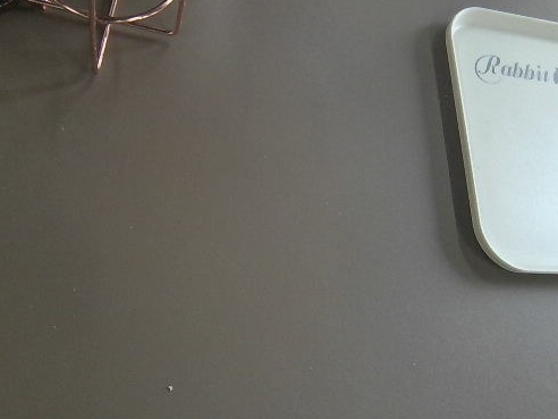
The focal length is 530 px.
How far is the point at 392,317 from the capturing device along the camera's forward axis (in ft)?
1.140

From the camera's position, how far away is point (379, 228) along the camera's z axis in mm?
365

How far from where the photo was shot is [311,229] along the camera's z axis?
0.349 m

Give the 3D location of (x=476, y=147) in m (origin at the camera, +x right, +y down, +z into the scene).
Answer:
(0.152, -0.048, 0.413)

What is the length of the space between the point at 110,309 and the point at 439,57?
318 millimetres

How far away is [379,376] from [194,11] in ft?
0.911

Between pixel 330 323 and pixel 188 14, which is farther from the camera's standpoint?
pixel 188 14

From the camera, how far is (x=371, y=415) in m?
0.323

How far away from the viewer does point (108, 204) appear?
0.314 meters

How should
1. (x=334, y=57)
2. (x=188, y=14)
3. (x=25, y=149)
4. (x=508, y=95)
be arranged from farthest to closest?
(x=508, y=95) > (x=334, y=57) > (x=188, y=14) > (x=25, y=149)

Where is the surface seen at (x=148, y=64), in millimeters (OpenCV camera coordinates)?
(-88, -97, 351)

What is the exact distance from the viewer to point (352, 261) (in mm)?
351

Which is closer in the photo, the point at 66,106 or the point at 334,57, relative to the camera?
the point at 66,106

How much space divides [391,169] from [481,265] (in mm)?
93

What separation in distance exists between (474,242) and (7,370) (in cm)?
31.2

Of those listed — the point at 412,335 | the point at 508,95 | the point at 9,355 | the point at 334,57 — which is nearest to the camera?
the point at 9,355

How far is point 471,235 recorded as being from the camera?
38.7cm

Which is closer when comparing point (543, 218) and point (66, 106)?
point (66, 106)

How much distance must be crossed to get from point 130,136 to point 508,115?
0.297 meters

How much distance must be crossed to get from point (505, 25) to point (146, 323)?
1.254 feet

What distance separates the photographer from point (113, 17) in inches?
13.31

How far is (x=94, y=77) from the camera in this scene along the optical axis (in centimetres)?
33.7

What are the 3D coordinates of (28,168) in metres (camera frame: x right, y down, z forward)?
(-0.148, -0.024, 0.306)
